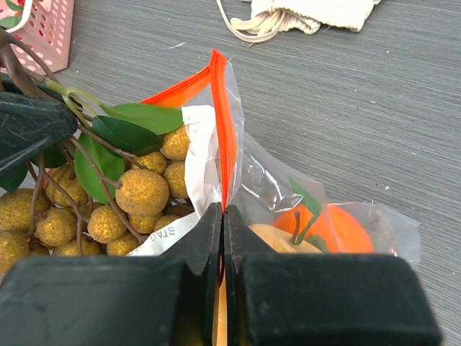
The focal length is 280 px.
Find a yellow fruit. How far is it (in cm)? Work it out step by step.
Position in the image: (141, 194)
Endpoints: (115, 192), (168, 192)
Size in the image = 168 - 115 = 53 px
Real size ≈ 2.7 cm
Depth = focal length × real size / size in the image = 280 × 2.7 / 53 = 14.3 cm
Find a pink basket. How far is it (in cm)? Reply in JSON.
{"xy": [44, 28], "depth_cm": 38.1}
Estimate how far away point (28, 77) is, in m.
0.116
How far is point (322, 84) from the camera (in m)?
0.306
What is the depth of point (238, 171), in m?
0.145
